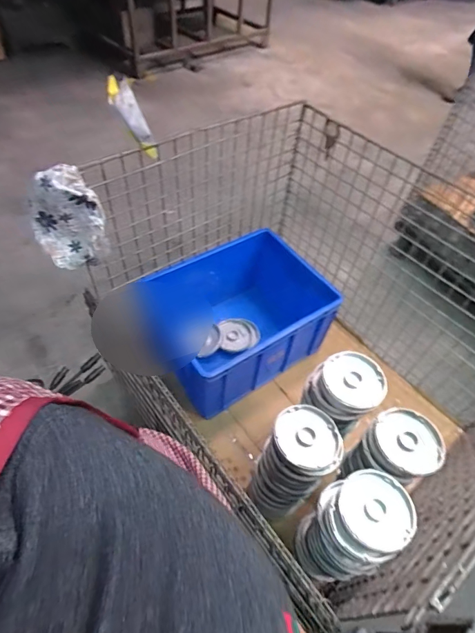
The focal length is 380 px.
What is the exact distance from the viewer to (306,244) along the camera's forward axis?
149.1 centimetres

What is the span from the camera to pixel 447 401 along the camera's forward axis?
129.3cm

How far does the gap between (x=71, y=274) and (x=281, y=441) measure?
49.32 inches

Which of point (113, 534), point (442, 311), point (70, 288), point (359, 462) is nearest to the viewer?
point (113, 534)

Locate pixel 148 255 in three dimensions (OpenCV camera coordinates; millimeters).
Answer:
(-264, -182, 1144)

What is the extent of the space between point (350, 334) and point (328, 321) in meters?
0.272

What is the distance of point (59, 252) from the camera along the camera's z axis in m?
0.943

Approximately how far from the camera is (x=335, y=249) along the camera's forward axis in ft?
4.430

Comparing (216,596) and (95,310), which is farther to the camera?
(95,310)

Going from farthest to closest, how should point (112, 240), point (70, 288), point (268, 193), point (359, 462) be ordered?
point (70, 288) → point (268, 193) → point (112, 240) → point (359, 462)

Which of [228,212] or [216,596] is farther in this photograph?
[228,212]

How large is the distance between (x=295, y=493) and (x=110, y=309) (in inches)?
28.81

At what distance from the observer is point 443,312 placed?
1.134 metres

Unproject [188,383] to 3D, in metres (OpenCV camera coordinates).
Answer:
(-0.152, 0.207, 1.185)

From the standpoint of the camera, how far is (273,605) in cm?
15.1

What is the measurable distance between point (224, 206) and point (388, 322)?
2.247 feet

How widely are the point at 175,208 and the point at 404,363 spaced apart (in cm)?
93.2

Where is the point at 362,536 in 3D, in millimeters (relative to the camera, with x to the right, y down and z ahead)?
(231, 409, 714)

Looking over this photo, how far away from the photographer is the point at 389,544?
2.310ft

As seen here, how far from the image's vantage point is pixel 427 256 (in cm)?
109.1

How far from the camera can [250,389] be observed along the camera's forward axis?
1.305 meters

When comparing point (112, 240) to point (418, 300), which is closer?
point (112, 240)

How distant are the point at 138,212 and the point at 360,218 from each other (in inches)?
26.49
